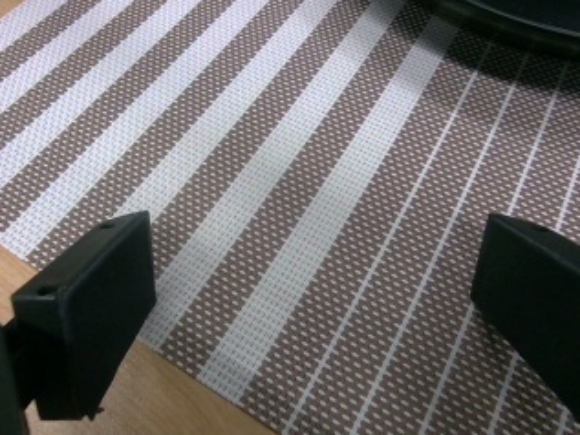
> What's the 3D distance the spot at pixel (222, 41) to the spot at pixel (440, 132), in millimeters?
81
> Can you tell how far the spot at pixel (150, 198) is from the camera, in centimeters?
11.2
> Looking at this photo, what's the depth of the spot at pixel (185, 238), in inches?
4.2
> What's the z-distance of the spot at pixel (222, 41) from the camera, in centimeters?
14.1
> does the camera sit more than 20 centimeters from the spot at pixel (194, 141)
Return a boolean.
false
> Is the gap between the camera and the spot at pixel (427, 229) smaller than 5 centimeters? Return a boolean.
false
